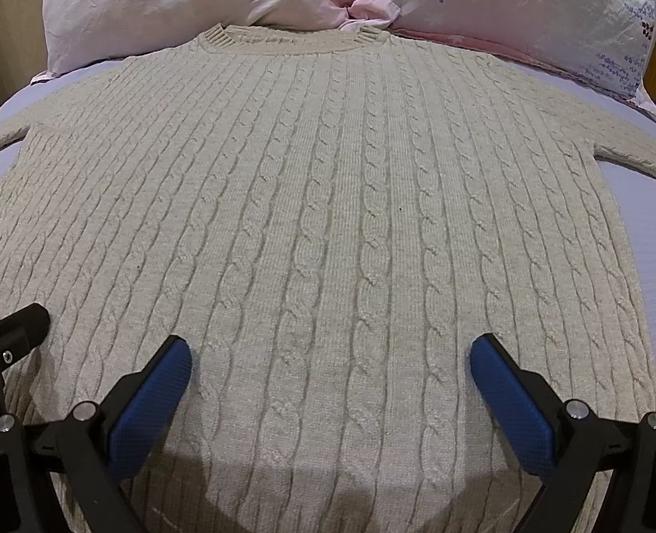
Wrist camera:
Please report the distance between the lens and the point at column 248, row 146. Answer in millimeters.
Looks like 185 mm.
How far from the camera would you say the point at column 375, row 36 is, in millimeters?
Somewhere near 298 mm.
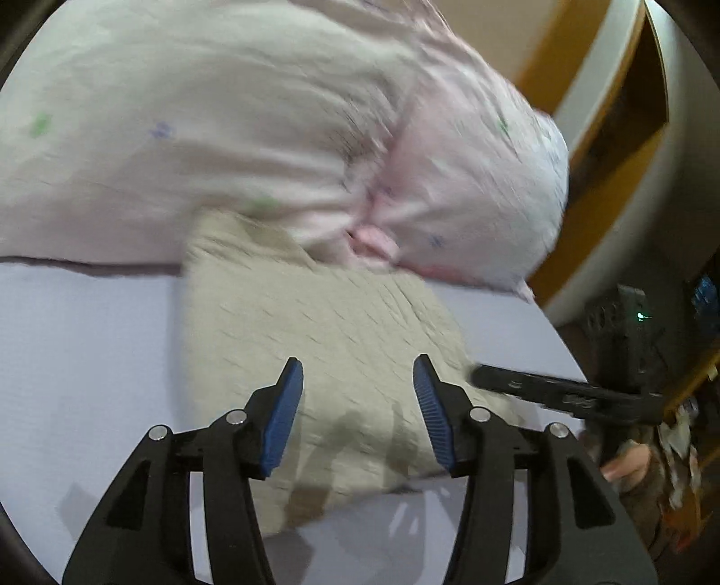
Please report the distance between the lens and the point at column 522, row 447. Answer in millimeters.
Looks like 60 mm.
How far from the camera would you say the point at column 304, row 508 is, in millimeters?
Somewhere near 116 mm.
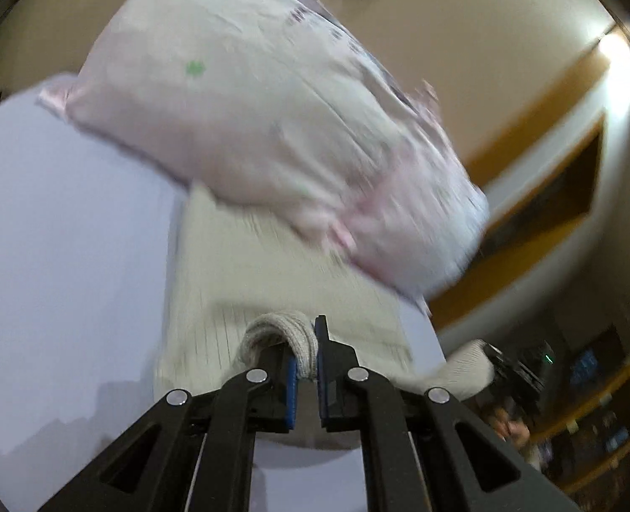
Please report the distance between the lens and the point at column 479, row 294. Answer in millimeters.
Looks like 1639 mm.
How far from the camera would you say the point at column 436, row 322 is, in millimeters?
Somewhere near 1801 mm.
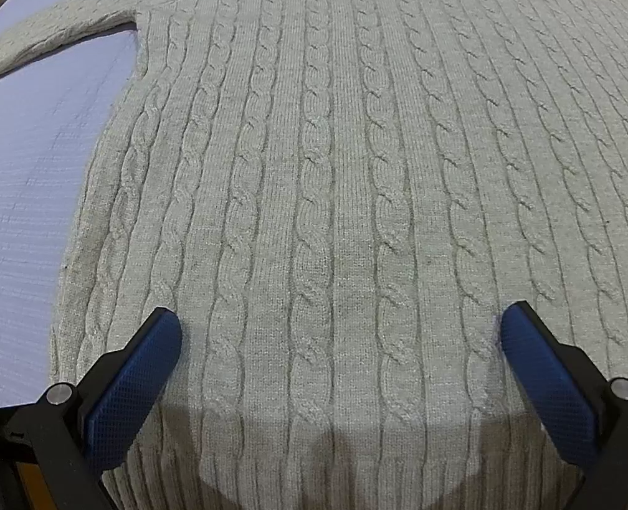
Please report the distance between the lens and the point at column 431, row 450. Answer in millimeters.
Looks like 94 mm.
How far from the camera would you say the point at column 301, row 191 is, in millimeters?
Somewhere near 132 mm.
